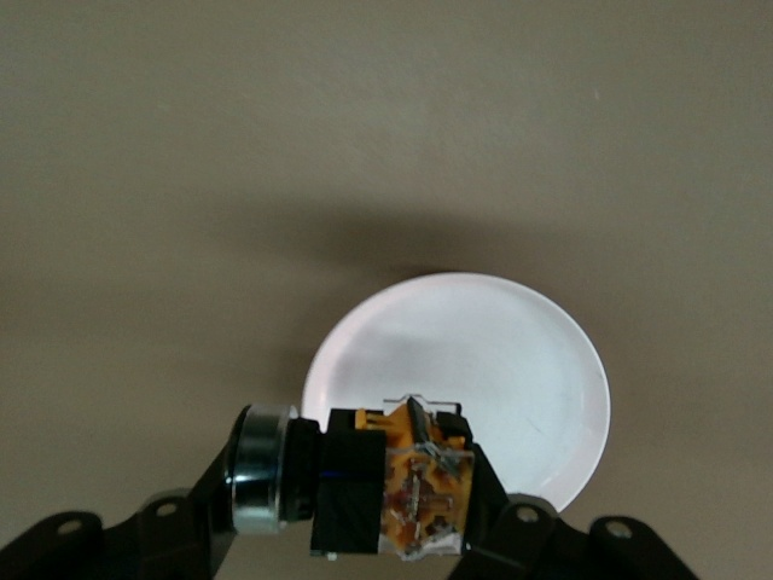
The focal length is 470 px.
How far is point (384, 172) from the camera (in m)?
0.266
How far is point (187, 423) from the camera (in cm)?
31.0
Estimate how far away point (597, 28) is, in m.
0.244
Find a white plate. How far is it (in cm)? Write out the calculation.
Pixel: (478, 341)
Edges: (335, 326), (608, 420)
Apparent size = √((608 - 335)² + (420 - 326)²) = 289 px
Real size ≈ 17.1 cm
Depth = focal length · real size / apparent size = 470 · 17.1 / 289 = 27.8 cm
